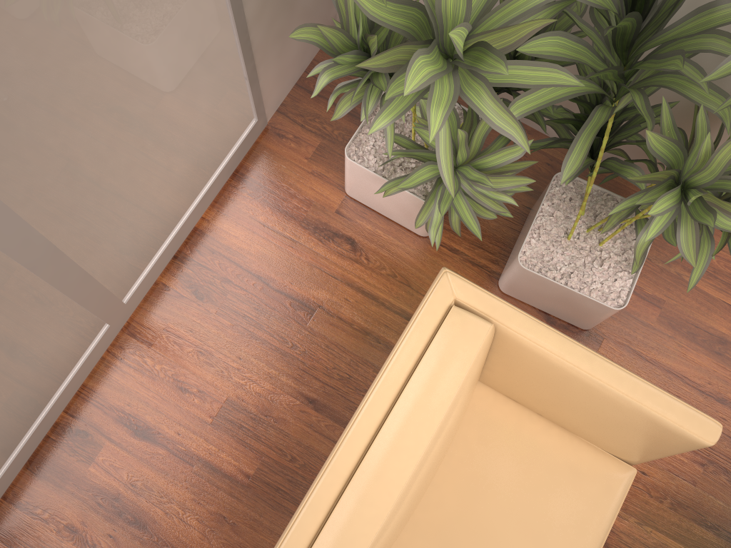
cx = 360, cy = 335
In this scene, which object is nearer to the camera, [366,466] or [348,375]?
[366,466]

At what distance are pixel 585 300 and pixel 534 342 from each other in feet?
2.26

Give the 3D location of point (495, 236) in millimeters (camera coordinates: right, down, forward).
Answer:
(564, -412, 2632)

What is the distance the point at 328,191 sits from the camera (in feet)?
8.72

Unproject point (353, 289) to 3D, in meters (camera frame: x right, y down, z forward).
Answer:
(-0.03, -0.19, 2.56)

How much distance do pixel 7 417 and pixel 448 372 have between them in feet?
4.83

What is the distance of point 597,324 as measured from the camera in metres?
2.47

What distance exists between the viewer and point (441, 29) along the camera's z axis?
50.7 inches

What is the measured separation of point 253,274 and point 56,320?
2.57ft

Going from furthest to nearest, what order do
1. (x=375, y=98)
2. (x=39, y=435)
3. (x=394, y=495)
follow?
(x=39, y=435)
(x=375, y=98)
(x=394, y=495)

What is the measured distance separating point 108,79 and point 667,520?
7.85 feet

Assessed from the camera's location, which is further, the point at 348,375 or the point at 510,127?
the point at 348,375

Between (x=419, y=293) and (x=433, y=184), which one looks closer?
(x=433, y=184)

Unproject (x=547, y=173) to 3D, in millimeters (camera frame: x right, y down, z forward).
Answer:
(803, -693, 2705)

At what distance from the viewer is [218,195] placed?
2.64m

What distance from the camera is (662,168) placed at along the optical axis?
7.75 ft

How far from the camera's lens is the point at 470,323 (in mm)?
1680

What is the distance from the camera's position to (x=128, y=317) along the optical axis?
97.5 inches

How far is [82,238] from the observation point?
1927mm

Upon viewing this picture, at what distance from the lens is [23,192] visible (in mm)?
1591

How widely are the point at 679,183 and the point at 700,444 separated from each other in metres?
0.71

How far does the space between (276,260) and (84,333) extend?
78 cm

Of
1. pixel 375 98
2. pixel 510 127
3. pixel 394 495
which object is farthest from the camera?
pixel 375 98
